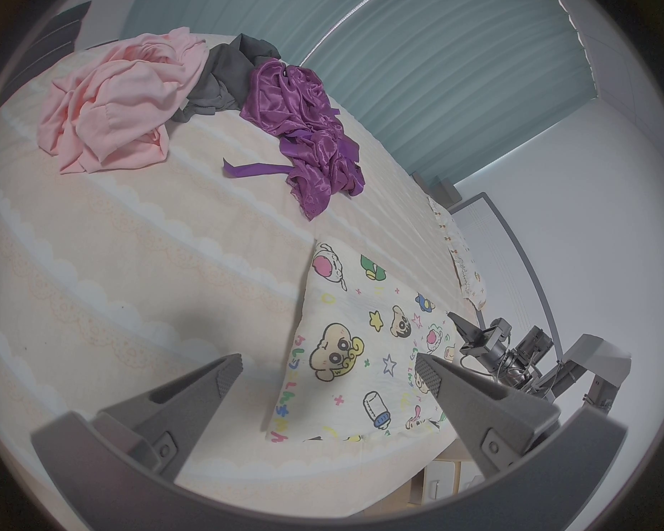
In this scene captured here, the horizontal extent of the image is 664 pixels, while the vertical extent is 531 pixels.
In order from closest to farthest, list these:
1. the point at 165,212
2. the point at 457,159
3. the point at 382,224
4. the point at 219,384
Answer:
1. the point at 219,384
2. the point at 165,212
3. the point at 382,224
4. the point at 457,159

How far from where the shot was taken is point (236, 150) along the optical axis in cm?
19.9

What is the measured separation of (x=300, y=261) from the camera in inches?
7.92

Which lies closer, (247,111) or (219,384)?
(219,384)

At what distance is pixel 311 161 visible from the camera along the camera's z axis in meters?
0.257

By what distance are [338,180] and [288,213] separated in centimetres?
12.2

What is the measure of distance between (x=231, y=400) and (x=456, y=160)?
2.008 metres

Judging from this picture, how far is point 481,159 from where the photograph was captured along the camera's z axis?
127.6 cm

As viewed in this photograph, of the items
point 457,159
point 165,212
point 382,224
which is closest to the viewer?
point 165,212

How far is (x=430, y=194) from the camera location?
1.571 metres

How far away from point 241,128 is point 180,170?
14.5cm

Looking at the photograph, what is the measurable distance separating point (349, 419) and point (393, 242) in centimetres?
35.9

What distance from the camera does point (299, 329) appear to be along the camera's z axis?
0.139 m

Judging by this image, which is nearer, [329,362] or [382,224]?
[329,362]

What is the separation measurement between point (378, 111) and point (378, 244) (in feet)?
4.362

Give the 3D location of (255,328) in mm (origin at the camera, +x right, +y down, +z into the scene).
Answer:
(-61, 51, 138)

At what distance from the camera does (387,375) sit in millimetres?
160

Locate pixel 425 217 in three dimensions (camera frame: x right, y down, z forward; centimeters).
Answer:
(46.4, -23.9, 85.4)

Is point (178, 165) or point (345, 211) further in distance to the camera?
point (345, 211)

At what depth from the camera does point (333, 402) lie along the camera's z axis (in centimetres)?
11.0

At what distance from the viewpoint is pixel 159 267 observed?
0.337ft

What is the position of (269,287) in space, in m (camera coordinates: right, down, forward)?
(-0.056, 0.020, 0.163)

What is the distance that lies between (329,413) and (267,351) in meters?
0.066
